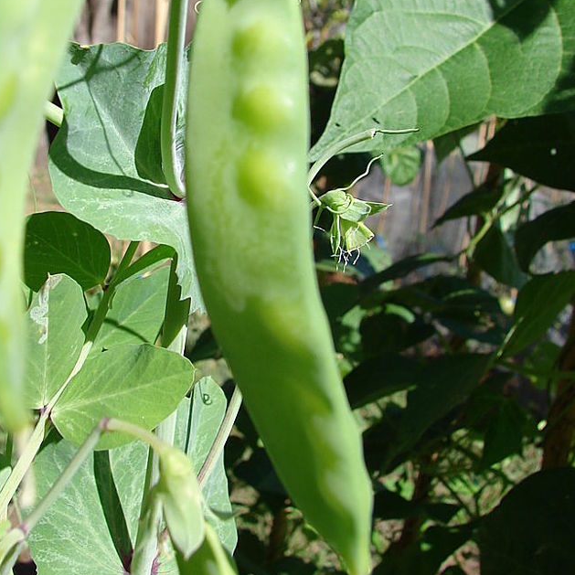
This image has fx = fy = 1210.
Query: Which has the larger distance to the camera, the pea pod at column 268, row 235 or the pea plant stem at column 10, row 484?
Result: pea plant stem
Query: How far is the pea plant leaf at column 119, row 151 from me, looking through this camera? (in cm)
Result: 20.6
